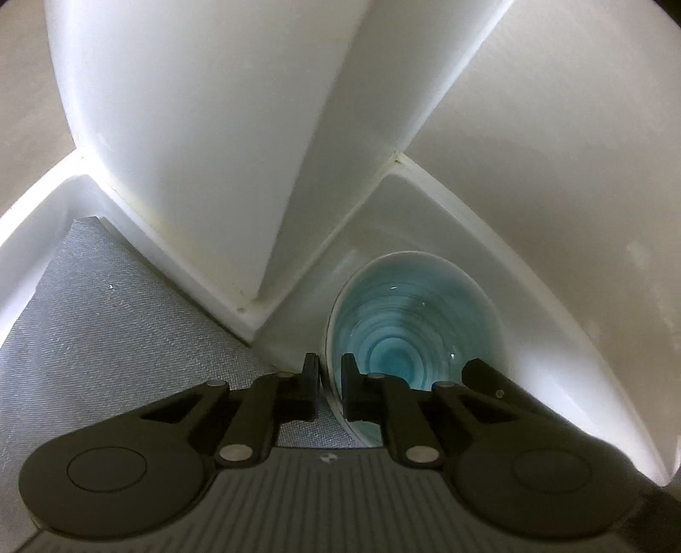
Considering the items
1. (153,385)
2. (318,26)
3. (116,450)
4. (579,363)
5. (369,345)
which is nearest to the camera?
(116,450)

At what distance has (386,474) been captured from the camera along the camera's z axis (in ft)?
0.182

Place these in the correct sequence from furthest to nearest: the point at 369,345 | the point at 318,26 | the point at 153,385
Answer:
the point at 369,345 > the point at 153,385 > the point at 318,26

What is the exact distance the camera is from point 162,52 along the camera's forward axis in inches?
4.25

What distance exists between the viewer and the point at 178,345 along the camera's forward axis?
0.516 feet

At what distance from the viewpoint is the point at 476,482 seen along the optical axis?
0.163 feet

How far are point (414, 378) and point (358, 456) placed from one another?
0.146 meters

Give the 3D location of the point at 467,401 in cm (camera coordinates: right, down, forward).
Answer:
(3.7, 3.2, 8.6)

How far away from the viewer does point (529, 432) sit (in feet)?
0.206

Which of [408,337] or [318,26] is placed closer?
[318,26]

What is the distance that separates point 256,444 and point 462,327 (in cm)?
15.8

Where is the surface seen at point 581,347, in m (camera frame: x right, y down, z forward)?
(0.259, 0.057, 0.274)

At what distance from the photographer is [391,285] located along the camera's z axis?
184mm

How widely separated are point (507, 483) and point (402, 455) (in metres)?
0.024

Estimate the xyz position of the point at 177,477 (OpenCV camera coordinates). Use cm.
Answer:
(-3.3, 3.6, 4.8)

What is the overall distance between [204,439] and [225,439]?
0.033 ft

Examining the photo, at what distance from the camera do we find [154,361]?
149mm

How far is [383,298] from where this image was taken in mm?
187

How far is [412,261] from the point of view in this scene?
0.178 m

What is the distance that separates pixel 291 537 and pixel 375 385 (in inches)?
2.79

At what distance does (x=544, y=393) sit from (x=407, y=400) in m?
0.224

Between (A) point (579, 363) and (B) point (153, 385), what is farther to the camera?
(A) point (579, 363)

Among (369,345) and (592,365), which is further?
(592,365)
